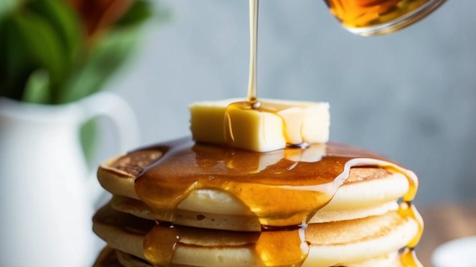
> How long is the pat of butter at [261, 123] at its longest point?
1.9 inches
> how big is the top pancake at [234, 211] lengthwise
4.0 inches
